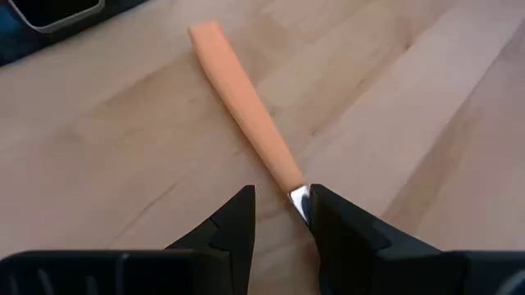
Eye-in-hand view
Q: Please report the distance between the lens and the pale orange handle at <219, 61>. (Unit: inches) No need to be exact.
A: 6
